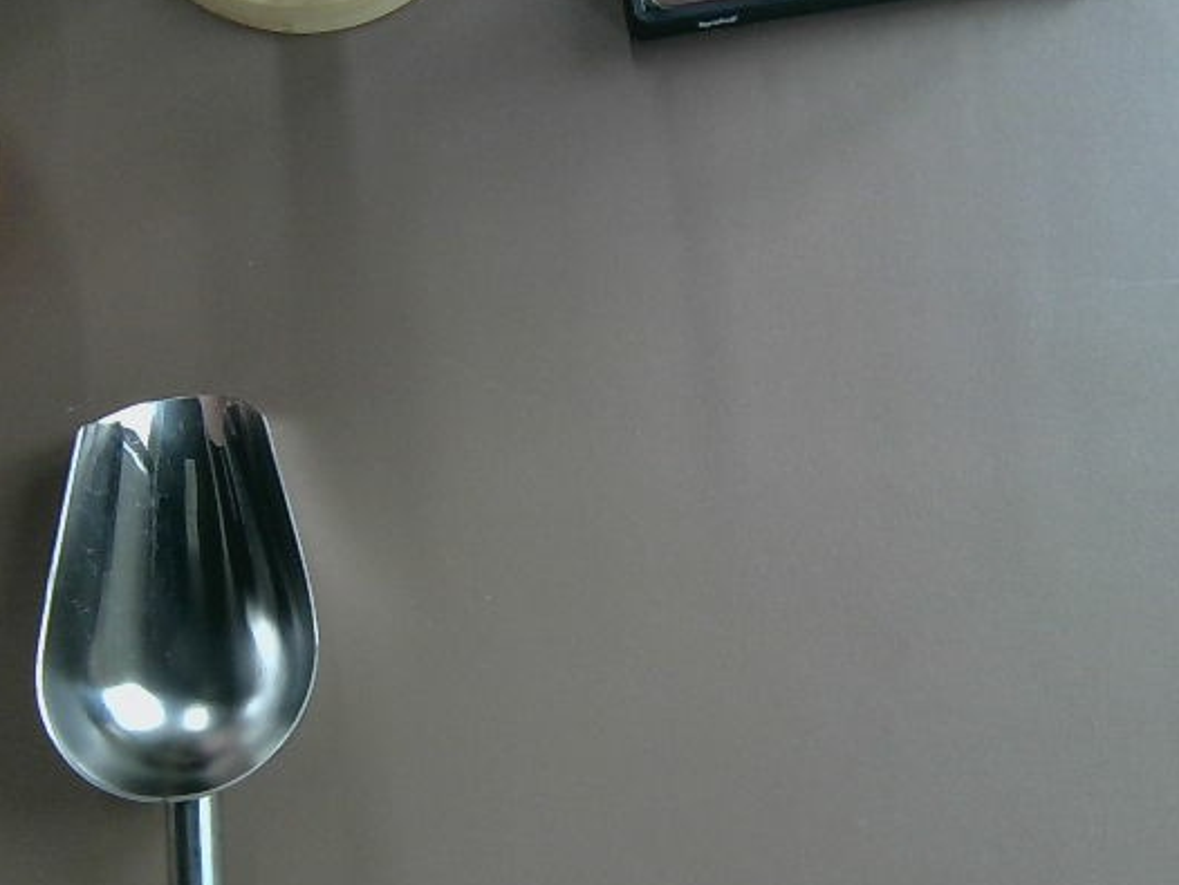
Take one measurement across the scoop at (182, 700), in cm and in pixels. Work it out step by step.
Actual size ≈ 9.0 cm
Opposite edges: (36, 679), (298, 717)
Size in the image = sqrt((298 - 36)^2 + (717 - 679)^2) = 265 px
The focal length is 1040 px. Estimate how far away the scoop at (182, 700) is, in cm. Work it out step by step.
Depth = focal length * actual size / size in the image = 1040 * 9.0 / 265 = 35.3 cm
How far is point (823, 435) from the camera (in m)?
0.410
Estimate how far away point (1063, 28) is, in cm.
42.0
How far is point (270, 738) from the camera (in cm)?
36.5
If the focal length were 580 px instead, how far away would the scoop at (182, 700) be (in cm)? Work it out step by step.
Depth = focal length * actual size / size in the image = 580 * 9.0 / 265 = 19.7 cm
